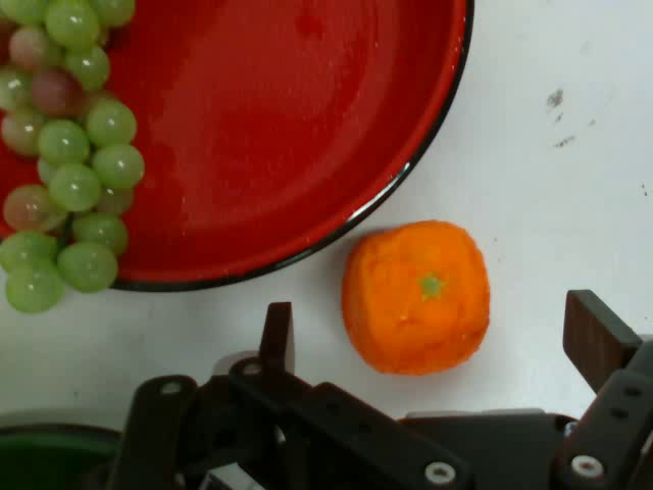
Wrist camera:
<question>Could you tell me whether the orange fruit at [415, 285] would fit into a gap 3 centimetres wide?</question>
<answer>nope</answer>
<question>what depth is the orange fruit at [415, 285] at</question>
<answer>The camera is 0.213 metres from the orange fruit at [415, 285].</answer>
